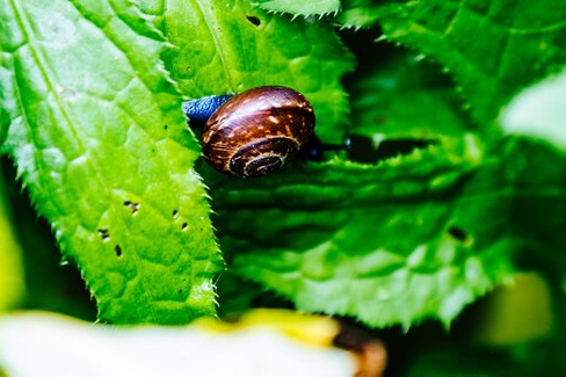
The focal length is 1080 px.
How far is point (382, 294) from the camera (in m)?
0.208
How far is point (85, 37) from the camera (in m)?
0.180
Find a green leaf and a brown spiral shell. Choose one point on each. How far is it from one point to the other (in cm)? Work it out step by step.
Green leaf: at (369, 234), depth: about 20.6 cm
Brown spiral shell: at (258, 130), depth: about 19.8 cm
Gap across the image: about 2.9 cm
Depth gap = 20.6 - 19.8 = 0.8 cm
Straight-line distance = sqrt(gap across the image^2 + depth gap^2) = sqrt(2.9^2 + 0.8^2) = 3.0 cm
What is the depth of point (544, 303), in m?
0.231
